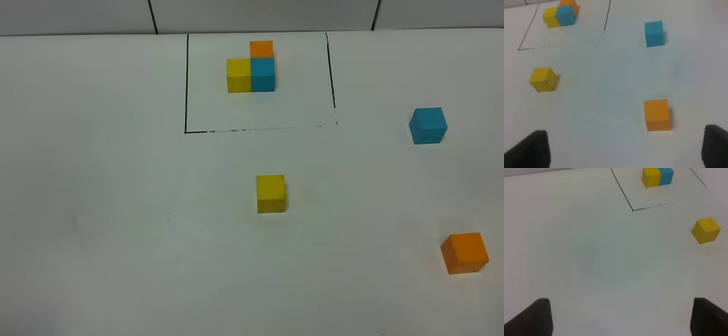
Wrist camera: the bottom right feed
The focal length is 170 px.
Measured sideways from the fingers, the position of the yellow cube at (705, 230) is eighteen centimetres right.
